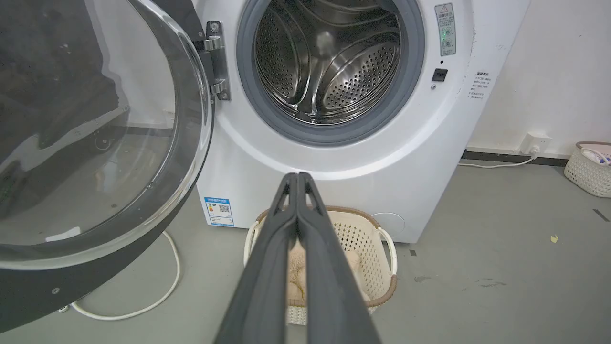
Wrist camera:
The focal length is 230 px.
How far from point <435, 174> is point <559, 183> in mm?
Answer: 933
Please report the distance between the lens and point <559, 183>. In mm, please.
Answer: 960
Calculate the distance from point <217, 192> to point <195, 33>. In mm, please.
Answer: 371
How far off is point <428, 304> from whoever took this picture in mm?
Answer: 555
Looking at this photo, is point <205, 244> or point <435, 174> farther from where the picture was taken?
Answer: point <205, 244>
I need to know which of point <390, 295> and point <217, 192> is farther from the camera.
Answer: point <217, 192>
